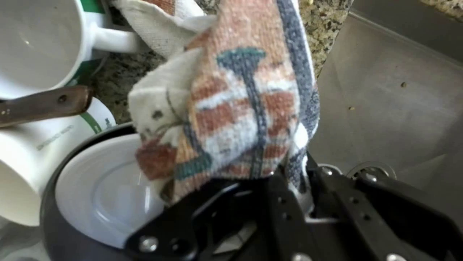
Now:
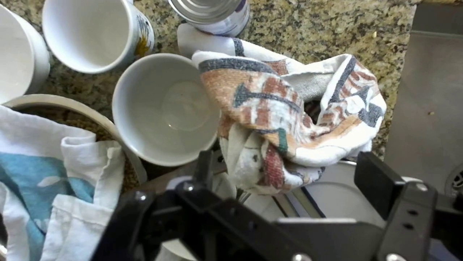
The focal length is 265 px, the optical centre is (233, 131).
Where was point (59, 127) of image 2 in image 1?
out of view
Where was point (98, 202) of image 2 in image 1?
out of view
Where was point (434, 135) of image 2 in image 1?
[348, 130]
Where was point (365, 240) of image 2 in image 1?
on the gripper
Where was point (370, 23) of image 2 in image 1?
out of view
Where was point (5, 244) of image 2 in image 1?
out of view
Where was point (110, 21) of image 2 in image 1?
out of view
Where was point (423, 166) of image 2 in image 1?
[330, 158]
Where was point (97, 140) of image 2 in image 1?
out of view
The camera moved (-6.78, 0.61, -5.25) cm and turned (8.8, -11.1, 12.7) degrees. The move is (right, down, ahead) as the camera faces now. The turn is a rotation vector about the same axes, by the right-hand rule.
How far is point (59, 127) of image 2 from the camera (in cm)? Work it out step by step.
In image 1: out of view, so can't triangulate
Depth ≈ 30.5 cm
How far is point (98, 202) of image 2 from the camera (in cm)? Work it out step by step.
In image 1: out of view, so can't triangulate
Depth ≈ 30.9 cm
